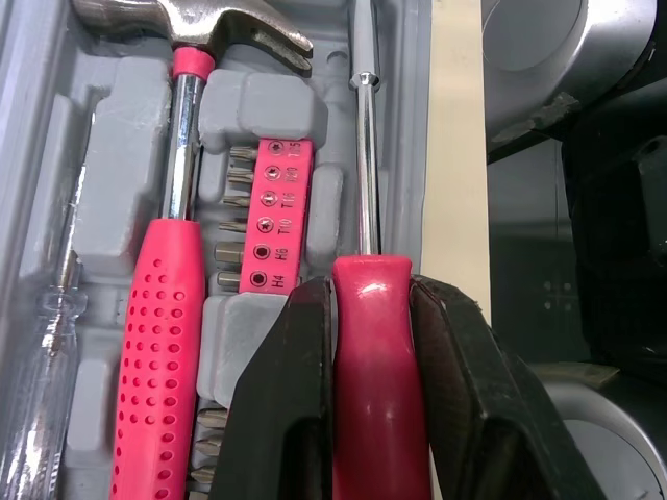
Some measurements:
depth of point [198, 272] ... 0.12 m
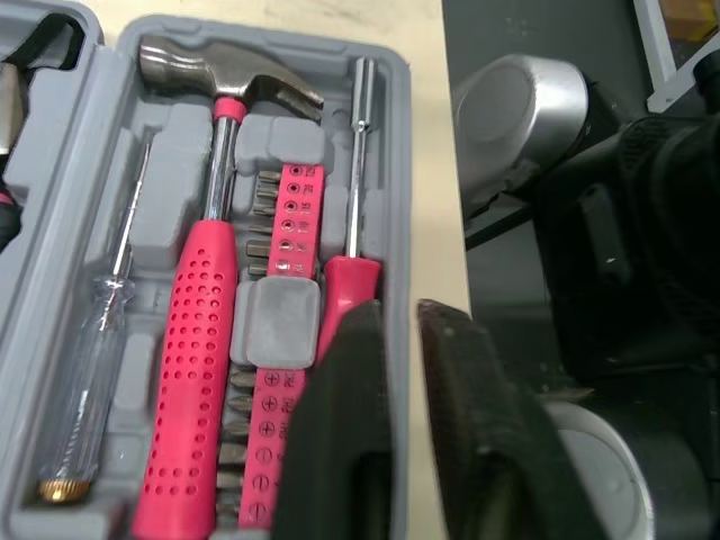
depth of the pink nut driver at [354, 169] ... 0.18 m
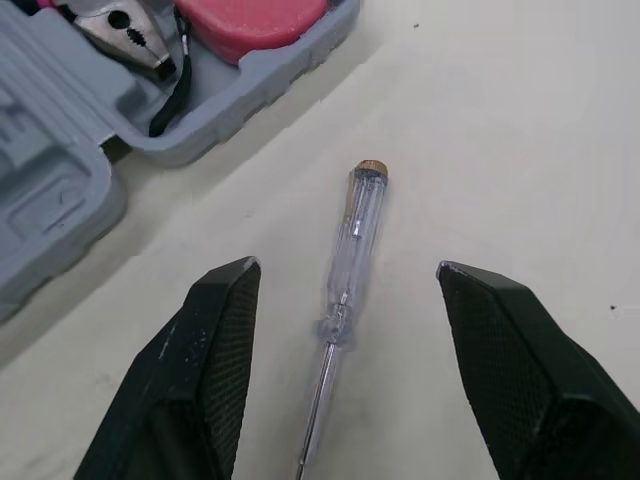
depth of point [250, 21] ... 0.15 m
